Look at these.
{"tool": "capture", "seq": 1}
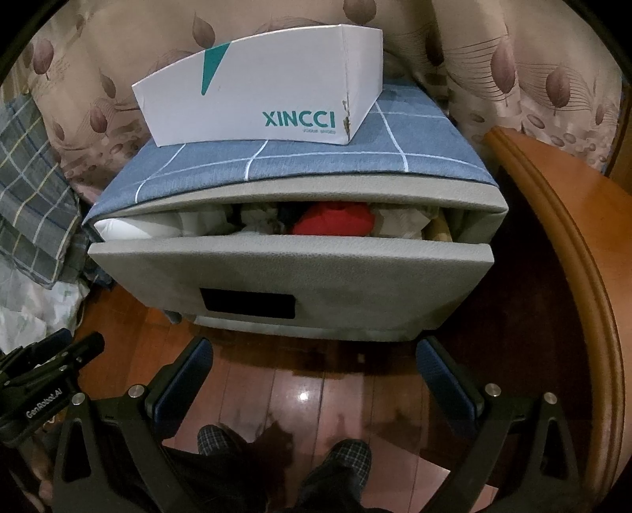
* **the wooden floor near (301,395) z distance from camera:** 506 mm
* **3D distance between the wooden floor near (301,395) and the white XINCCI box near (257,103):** 550 mm
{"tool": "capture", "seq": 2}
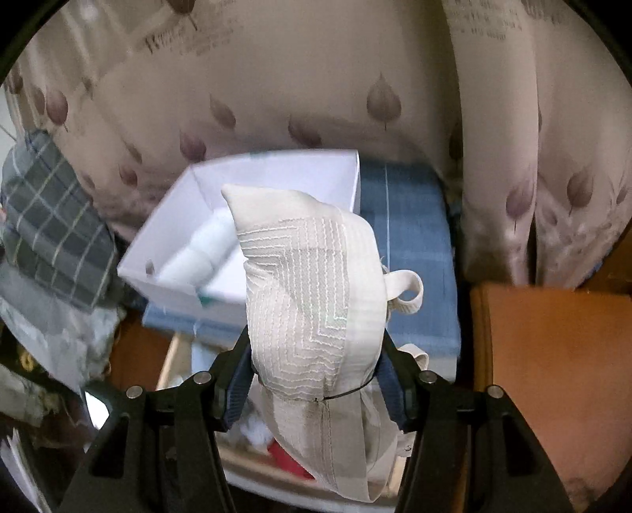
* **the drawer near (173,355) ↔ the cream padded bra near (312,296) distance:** 409 mm
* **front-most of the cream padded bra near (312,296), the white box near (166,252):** The cream padded bra
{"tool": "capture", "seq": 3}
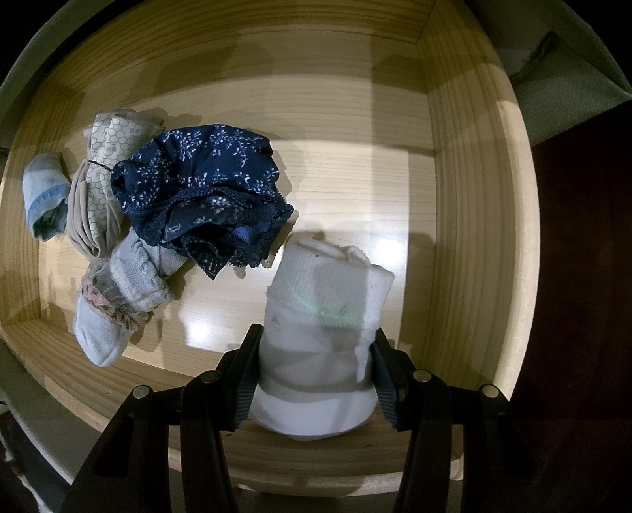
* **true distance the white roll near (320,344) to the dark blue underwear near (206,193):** 84 mm
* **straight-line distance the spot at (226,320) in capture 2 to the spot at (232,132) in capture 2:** 327 mm
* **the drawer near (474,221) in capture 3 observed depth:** 101 mm
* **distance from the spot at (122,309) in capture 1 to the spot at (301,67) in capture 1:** 924 mm
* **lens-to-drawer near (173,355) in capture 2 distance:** 375 mm
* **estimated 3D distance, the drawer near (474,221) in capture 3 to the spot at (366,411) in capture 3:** 108 mm
